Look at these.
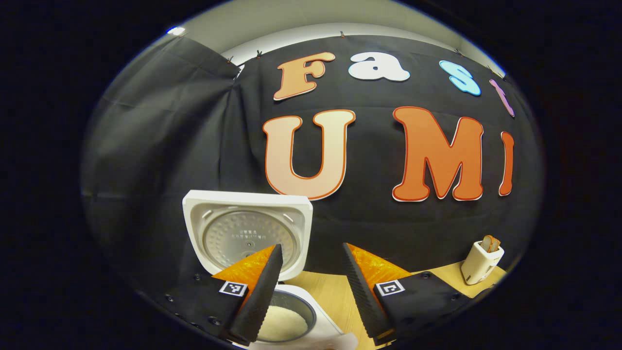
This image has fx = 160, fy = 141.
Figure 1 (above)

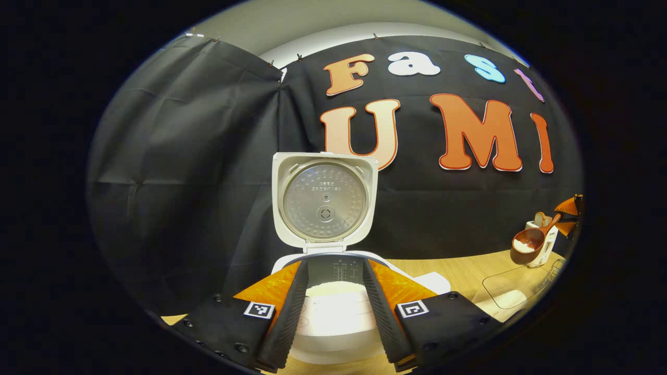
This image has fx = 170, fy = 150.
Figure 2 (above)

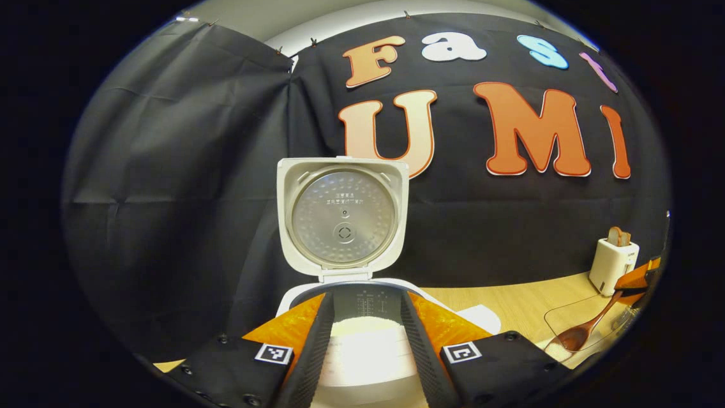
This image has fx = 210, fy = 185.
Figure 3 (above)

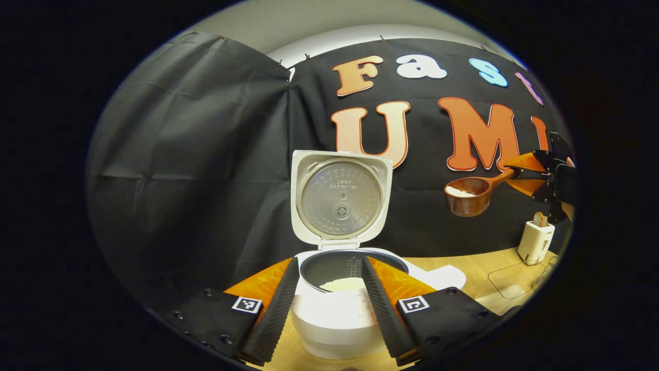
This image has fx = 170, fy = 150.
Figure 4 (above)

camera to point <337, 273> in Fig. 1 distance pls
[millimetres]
Approx. 506mm
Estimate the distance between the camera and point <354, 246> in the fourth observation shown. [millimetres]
Approx. 390mm
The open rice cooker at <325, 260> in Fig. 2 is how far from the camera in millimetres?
Approx. 351mm
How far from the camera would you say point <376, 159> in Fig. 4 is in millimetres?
Approx. 363mm
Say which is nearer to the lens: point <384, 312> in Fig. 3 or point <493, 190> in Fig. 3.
Point <384, 312> in Fig. 3
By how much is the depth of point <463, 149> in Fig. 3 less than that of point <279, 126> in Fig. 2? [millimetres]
308mm
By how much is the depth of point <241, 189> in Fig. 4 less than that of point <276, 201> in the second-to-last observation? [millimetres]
99mm
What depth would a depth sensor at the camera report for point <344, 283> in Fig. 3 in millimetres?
Approx. 349mm
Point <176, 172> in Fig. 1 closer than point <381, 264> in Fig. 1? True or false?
False
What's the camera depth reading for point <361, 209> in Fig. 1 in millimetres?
Approx. 422mm
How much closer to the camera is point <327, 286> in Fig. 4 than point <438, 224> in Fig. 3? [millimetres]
205mm
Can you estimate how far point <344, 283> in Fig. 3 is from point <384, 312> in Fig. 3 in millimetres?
Approx. 110mm
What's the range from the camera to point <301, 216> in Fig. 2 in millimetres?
Approx. 361mm
